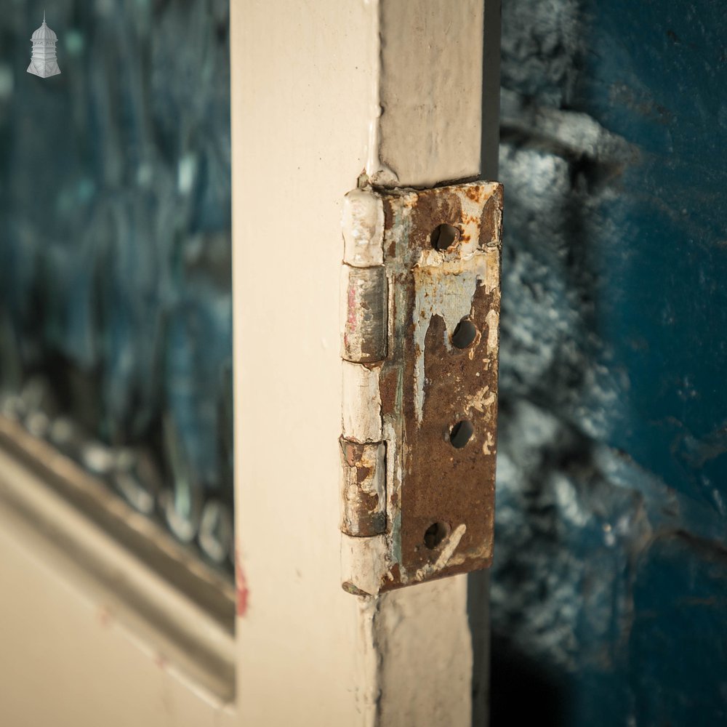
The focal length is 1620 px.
Q1. What distance separates the metal plate from the camera in meters? Leave out the unit.
A1. 0.411

Q2. Find the true width of the metal plate. Give it in meters. Leave out the unit.
A2. 0.038

Q3. The metal plate, length end to end in meters? Leave out the unit.
A3. 0.100

